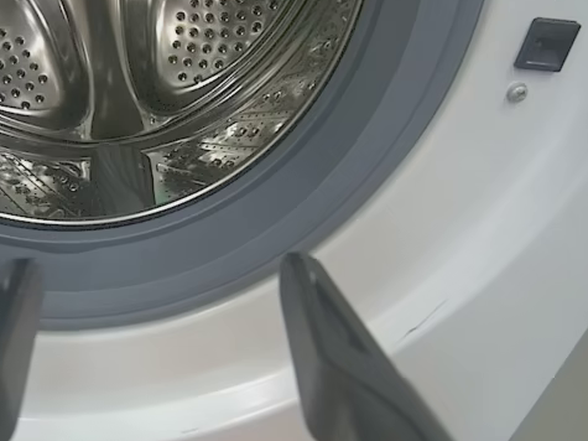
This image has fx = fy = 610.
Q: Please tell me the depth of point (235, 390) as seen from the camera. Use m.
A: 0.371 m.
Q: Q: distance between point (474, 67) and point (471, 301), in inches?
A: 5.1 in.
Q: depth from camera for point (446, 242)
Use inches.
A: 13.0 in.
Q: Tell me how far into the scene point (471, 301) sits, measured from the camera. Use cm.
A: 34.9 cm.
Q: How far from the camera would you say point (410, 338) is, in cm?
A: 36.0 cm.
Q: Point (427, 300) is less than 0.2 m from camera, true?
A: Nope.
